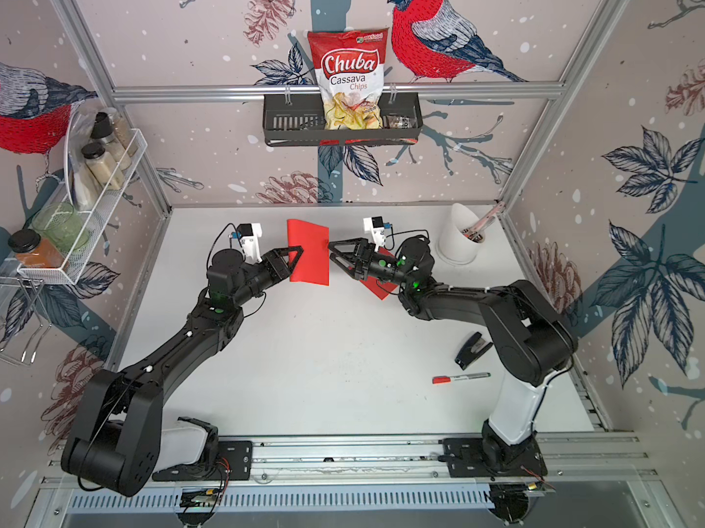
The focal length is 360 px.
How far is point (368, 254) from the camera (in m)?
0.774
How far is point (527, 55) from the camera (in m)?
0.907
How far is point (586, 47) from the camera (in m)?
0.854
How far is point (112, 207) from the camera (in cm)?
79.3
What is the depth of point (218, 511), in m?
0.696
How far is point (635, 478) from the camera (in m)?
0.724
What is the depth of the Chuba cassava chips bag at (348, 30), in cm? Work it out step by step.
Endpoints: (309, 31), (388, 29)
Physical span ≈ 17.9 cm
Apparent span = √((388 − 309)² + (31 − 29)²) = 79 px
Distance = focal length × physical span ÷ apparent span = 360 × 17.9 ÷ 79 = 81.6 cm
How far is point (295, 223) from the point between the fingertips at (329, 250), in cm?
10.2
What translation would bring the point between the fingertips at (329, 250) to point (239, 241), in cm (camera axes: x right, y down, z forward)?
-19.2, -2.4, -9.1
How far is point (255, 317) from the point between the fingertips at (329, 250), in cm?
22.8
